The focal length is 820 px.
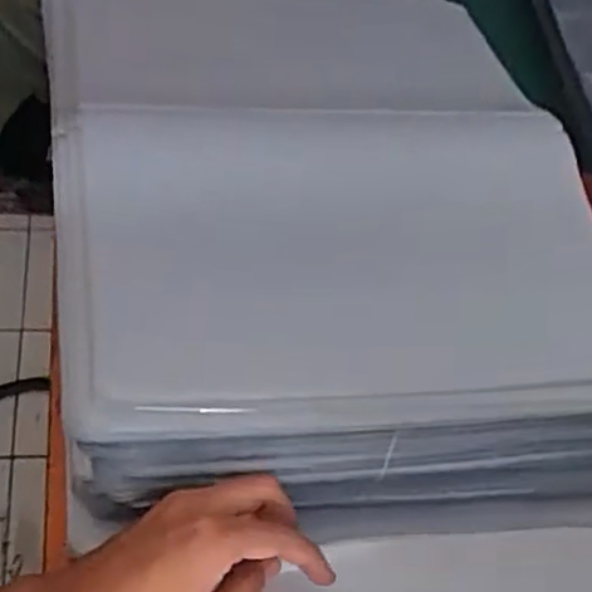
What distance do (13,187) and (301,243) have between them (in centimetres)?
143.8

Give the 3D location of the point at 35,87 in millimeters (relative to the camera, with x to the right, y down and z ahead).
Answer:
(-528, -417, 1694)

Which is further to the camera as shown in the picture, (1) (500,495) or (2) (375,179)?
(2) (375,179)

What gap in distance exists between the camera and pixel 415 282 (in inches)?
19.60

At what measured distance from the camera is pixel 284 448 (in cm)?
41.4

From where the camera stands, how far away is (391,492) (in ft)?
1.505

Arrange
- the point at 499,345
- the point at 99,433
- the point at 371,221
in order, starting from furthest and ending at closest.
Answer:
the point at 371,221 > the point at 499,345 > the point at 99,433

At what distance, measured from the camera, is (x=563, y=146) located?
1.916 ft

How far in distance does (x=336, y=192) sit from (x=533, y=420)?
0.610 ft

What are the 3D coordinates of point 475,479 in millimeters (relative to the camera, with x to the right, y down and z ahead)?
(103, 106, 471)

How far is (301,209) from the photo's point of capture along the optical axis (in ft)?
1.712

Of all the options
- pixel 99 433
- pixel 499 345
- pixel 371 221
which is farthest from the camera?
pixel 371 221

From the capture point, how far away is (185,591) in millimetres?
349

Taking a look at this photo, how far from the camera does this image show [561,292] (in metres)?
0.499

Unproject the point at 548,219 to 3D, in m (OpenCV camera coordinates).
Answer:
(0.156, -0.045, 0.537)

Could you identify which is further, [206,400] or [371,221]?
[371,221]

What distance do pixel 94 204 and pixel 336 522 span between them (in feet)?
0.794

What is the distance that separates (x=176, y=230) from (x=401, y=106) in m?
0.201

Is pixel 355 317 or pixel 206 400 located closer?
pixel 206 400

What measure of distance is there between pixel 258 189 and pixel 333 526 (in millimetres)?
212

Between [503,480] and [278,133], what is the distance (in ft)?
0.838

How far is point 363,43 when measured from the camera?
714 millimetres

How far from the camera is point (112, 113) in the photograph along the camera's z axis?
540 millimetres
